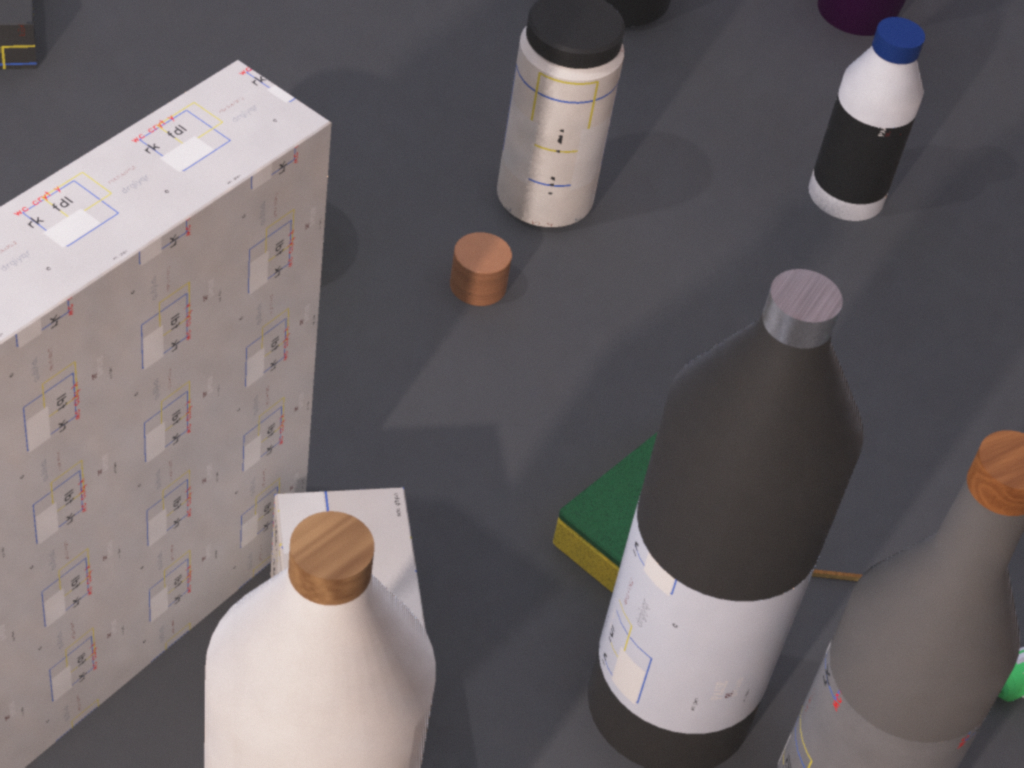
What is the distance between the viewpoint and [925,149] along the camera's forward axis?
53.62 inches

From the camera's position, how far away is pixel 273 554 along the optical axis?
1.036 metres

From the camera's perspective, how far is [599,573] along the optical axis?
108.0 cm

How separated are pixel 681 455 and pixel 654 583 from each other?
0.289ft

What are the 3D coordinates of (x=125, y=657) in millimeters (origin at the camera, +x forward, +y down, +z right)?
(991, 137, -194)

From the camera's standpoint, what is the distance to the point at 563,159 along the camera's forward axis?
1214mm

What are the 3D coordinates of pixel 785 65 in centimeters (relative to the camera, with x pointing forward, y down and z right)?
(140.4, -22.6, 19.4)

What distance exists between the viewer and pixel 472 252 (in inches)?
47.29

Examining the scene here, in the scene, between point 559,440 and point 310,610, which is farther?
point 559,440

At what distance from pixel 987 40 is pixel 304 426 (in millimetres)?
693

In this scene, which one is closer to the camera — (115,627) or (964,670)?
(964,670)

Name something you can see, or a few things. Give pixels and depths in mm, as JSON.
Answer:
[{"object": "jar", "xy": [560, 110], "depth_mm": 1185}, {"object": "cylinder", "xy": [480, 269], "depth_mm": 1192}]

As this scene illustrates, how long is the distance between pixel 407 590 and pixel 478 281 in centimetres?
27.4

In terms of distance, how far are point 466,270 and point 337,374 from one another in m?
0.103

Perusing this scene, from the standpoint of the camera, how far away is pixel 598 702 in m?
1.015

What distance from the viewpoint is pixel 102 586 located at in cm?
92.9

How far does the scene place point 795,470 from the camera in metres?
0.836

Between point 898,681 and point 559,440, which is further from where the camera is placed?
point 559,440
